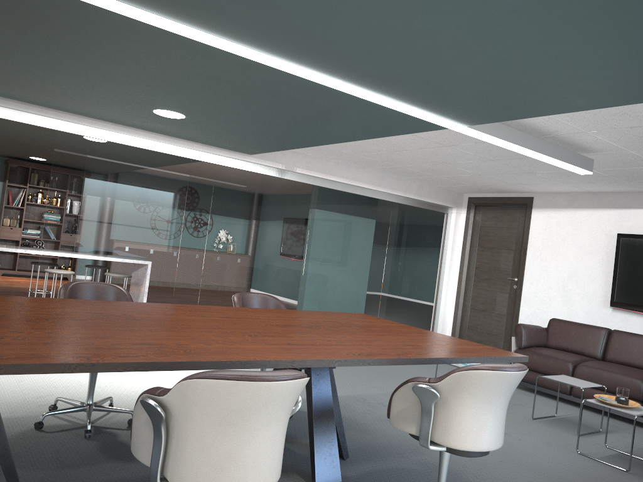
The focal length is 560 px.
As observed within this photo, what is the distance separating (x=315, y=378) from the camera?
279cm

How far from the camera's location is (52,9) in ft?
8.13

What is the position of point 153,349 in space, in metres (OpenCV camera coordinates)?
(-0.58, 0.38, 1.92)

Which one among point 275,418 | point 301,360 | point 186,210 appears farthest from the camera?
point 186,210

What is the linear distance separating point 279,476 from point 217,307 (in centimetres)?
171

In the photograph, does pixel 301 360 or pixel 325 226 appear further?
pixel 325 226

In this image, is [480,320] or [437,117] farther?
[480,320]

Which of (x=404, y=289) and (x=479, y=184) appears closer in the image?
(x=479, y=184)

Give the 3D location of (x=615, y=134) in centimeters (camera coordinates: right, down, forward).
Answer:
(206, -75, 391)

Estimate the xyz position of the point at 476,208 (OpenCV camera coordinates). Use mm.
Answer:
(2189, -455, 7844)

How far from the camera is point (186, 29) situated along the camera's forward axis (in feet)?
8.12

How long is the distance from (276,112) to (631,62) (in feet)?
7.42

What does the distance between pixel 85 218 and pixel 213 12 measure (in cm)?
337

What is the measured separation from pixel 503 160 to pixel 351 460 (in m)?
3.37

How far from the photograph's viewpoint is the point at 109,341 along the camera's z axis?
1956 mm

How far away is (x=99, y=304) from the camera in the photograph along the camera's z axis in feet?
9.28

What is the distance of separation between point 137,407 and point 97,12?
5.68ft

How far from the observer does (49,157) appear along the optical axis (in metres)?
8.84

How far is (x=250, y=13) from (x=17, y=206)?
8.75m

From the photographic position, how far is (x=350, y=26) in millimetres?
2250

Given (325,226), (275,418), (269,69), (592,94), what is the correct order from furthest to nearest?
(325,226) → (269,69) → (592,94) → (275,418)

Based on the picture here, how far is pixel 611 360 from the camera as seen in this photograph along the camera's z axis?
17.3ft

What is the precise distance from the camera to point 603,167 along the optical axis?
503 centimetres
